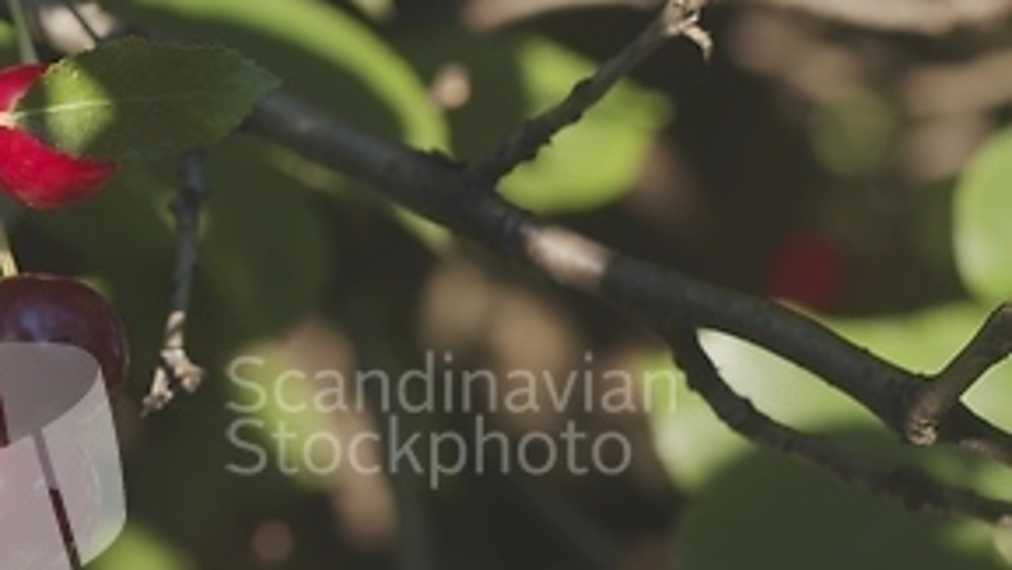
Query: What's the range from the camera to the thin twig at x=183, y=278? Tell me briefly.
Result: Estimated at 38.6 centimeters.
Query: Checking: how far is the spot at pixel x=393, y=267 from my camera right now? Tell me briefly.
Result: About 63.8 centimeters.
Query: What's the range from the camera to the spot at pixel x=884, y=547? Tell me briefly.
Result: Its depth is about 47.9 centimeters.
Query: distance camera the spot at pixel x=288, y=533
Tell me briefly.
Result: Looks like 67.8 centimeters.
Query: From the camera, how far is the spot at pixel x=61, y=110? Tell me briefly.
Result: That's 35.4 centimeters.
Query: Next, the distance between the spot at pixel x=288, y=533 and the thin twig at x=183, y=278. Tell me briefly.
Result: Roughly 29.4 centimeters.
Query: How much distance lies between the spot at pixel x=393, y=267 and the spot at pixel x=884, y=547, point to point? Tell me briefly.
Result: Somewhere around 17.1 centimeters.
